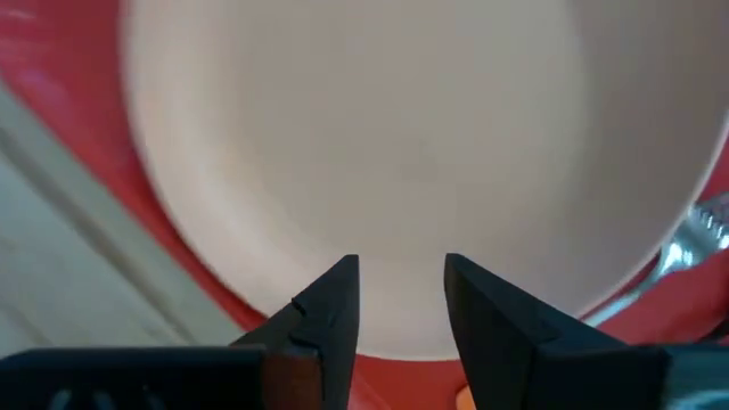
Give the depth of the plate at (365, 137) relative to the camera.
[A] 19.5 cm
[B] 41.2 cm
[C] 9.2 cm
A
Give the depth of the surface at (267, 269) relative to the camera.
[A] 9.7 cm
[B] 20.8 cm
B
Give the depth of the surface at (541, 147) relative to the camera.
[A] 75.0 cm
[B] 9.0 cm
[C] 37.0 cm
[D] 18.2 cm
D
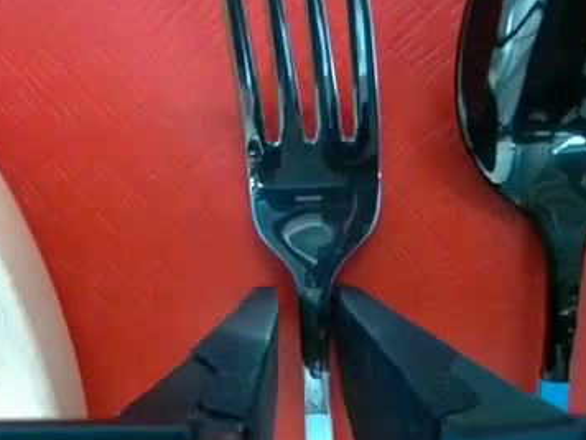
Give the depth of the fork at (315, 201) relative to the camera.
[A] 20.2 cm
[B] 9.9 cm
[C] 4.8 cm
B
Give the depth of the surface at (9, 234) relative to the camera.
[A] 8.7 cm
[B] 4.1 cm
A
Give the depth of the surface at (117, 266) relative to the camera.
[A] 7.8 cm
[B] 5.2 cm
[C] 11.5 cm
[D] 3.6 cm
C
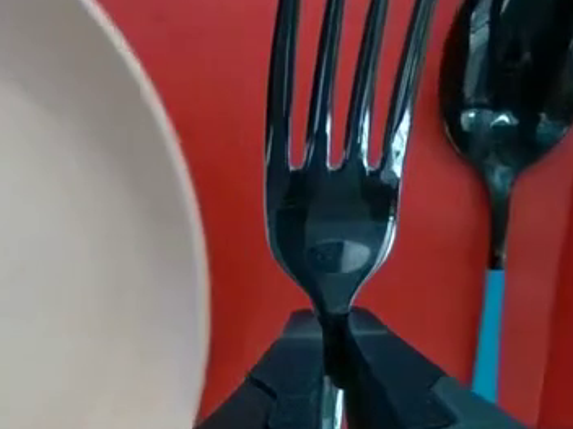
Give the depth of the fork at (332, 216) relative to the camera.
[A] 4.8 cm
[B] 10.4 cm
B
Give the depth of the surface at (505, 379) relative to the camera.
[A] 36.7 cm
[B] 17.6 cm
B
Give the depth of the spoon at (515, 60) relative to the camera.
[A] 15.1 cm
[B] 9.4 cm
A
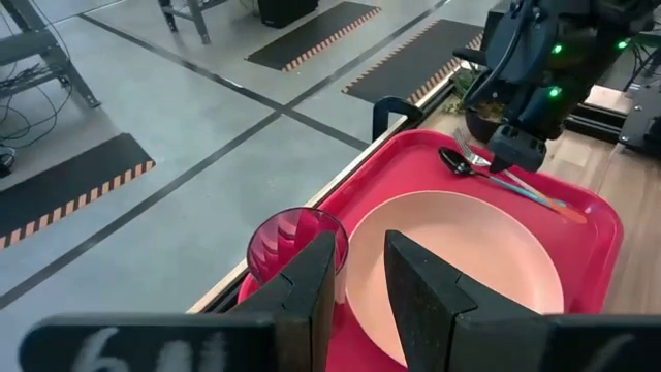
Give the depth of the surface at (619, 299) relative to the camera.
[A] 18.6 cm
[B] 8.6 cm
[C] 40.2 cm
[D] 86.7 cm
C
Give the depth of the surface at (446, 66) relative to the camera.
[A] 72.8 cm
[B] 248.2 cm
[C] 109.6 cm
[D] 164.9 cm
B
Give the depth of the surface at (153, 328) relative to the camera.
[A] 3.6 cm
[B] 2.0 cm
A
